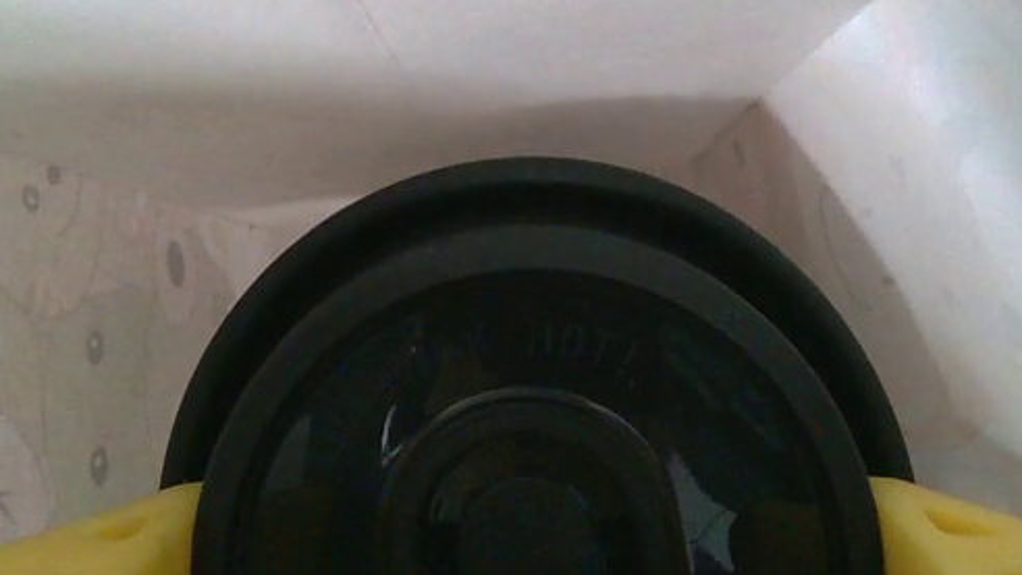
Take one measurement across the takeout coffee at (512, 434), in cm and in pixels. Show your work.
True size: about 8.0 cm
Endpoints: (173, 436), (896, 432)
Apparent size = sqrt((896 - 173)^2 + (436 - 432)^2) = 723 px
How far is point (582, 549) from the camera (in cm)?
7.7
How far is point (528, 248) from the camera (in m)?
0.079
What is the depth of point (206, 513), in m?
0.083
